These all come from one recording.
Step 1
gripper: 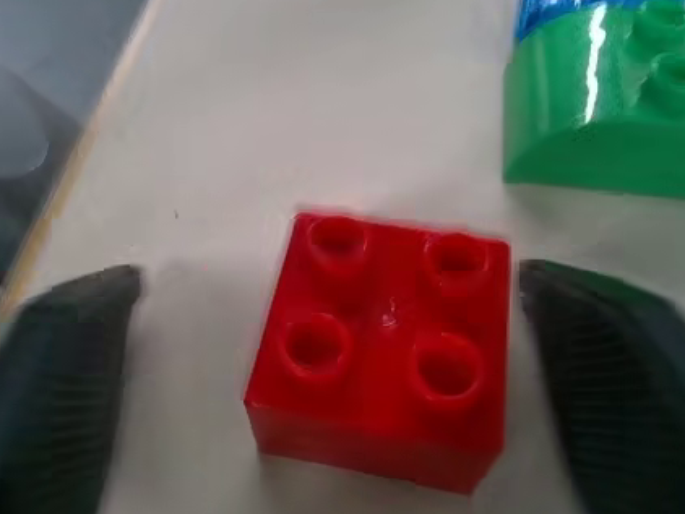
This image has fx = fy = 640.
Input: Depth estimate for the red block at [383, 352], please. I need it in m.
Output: About 0.081 metres
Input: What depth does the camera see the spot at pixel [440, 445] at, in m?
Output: About 0.075 metres
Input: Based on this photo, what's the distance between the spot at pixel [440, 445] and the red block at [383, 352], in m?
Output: About 0.013 metres
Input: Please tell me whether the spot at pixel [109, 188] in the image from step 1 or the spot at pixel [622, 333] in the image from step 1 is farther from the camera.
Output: The spot at pixel [109, 188] in the image from step 1
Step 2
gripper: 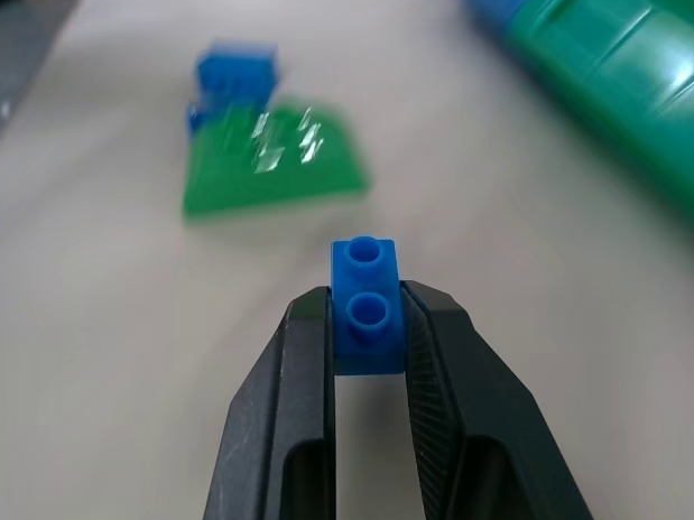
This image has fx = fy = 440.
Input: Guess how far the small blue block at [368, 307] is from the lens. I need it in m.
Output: About 0.091 metres
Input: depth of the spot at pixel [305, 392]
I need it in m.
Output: About 0.064 metres
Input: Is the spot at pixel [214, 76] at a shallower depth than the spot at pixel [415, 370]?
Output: No
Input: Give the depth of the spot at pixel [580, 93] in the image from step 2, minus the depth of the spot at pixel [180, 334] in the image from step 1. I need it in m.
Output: 0.038 metres
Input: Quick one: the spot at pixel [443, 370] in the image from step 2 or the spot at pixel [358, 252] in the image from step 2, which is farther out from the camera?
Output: The spot at pixel [358, 252] in the image from step 2
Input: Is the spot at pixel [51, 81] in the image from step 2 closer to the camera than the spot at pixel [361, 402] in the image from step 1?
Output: No
